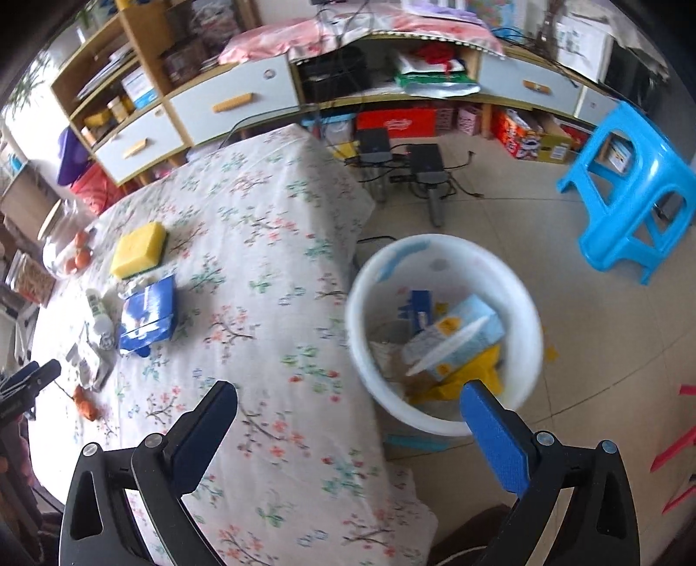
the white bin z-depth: 10.7 inches
